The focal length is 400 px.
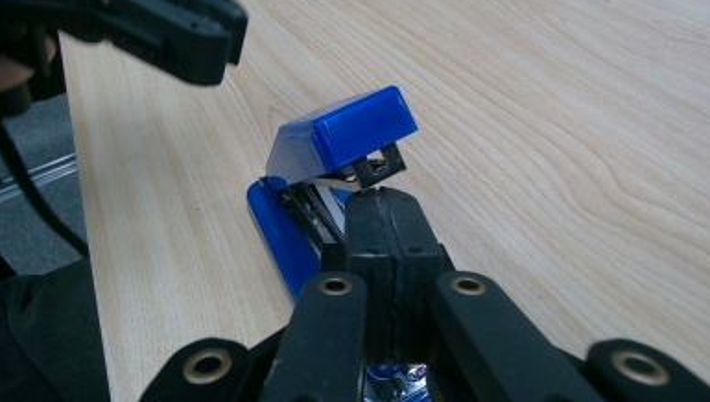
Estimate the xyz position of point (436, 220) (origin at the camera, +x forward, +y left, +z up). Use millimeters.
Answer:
(202, -40, -10)

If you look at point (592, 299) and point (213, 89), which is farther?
point (213, 89)

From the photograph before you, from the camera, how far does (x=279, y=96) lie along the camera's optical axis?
11.05 inches

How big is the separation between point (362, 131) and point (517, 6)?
316mm

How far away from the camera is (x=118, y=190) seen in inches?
9.22

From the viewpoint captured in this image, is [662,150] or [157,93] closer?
[662,150]

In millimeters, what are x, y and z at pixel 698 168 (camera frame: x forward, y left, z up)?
(209, -176, 17)

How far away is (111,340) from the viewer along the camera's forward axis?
0.175 metres

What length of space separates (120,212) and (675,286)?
0.897ft

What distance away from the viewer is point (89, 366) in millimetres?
248

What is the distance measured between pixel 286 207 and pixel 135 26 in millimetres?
94

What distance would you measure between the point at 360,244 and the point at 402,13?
1.031ft

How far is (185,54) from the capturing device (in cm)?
13.8

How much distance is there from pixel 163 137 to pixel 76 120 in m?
0.080

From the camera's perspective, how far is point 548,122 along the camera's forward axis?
24.0 centimetres

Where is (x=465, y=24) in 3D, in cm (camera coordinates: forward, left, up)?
(32.1, -8.8, 14.1)

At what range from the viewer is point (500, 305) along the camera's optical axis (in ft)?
0.209

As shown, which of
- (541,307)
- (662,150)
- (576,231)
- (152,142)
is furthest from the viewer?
(152,142)

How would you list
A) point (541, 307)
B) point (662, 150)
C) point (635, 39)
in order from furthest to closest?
point (635, 39)
point (662, 150)
point (541, 307)

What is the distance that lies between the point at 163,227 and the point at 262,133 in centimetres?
8.4

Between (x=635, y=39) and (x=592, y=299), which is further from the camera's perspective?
(x=635, y=39)

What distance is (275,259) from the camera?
185 mm

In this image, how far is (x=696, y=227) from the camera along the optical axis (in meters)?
0.188
